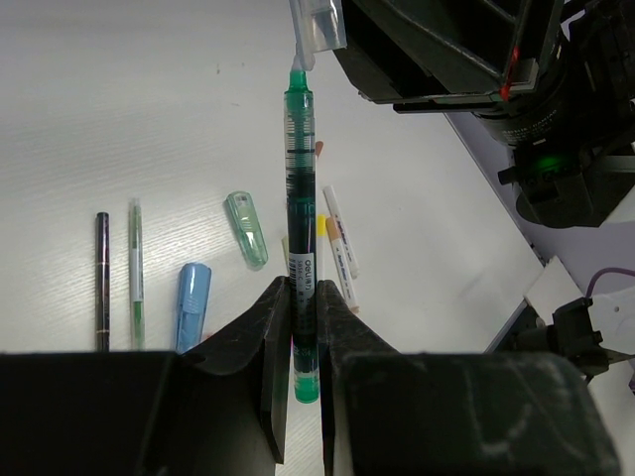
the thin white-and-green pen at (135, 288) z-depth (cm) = 33.2
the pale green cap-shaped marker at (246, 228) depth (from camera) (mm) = 413
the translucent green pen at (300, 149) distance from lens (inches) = 4.8
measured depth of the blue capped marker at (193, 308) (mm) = 344
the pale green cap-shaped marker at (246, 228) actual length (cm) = 9.0
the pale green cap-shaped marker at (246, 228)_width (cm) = 2.8
